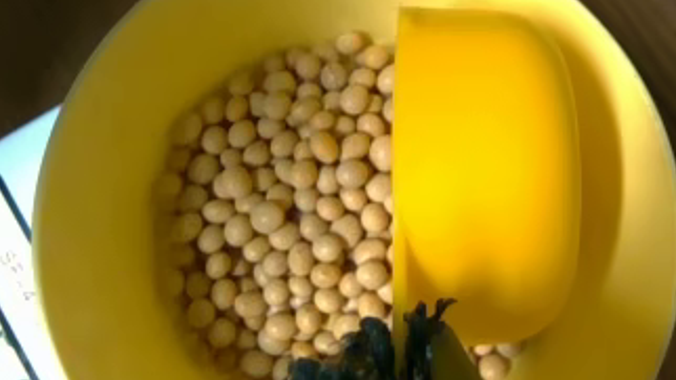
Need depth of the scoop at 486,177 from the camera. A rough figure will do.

5 in

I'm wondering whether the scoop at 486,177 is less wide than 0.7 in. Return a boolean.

false

